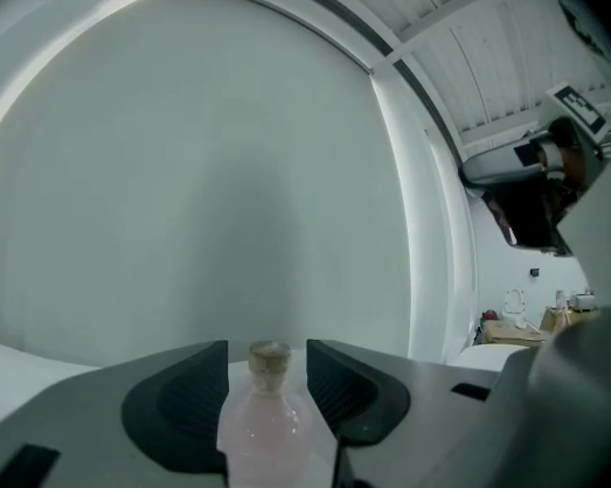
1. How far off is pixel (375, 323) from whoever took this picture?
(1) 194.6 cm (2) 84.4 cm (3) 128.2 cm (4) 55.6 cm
(4) 55.6 cm
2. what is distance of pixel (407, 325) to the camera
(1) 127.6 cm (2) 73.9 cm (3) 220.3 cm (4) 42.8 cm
(2) 73.9 cm
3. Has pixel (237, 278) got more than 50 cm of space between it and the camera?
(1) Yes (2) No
(2) No
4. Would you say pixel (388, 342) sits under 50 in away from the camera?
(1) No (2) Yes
(2) Yes
